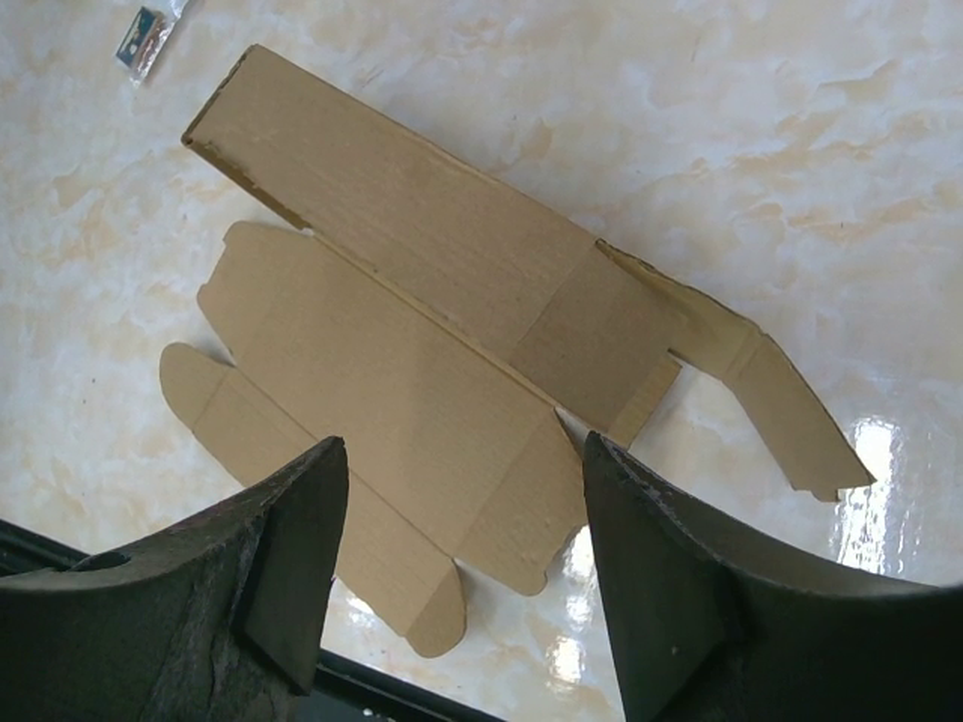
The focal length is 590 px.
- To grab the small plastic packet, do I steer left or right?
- left
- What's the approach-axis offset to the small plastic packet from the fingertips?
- about 348 mm
